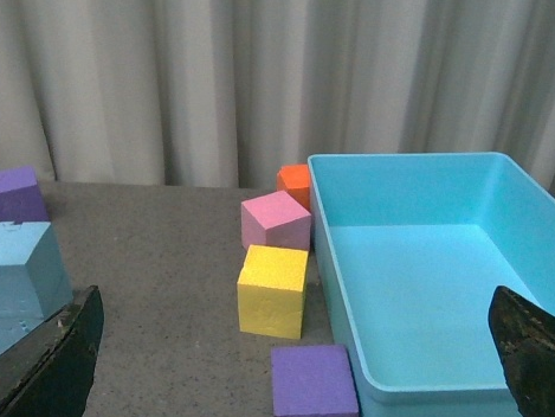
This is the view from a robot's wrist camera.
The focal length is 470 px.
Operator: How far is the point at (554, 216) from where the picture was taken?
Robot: roughly 19.2 inches
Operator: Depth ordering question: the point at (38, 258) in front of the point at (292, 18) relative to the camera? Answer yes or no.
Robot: yes
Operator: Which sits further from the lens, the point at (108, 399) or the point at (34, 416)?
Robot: the point at (108, 399)
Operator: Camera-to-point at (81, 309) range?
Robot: roughly 3.4 inches
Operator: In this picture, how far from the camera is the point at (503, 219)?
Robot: roughly 22.8 inches
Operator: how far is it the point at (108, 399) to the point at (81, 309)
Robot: roughly 13.8 inches
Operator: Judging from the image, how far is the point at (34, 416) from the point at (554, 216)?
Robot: roughly 20.6 inches
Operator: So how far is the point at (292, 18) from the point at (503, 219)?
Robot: roughly 14.1 inches
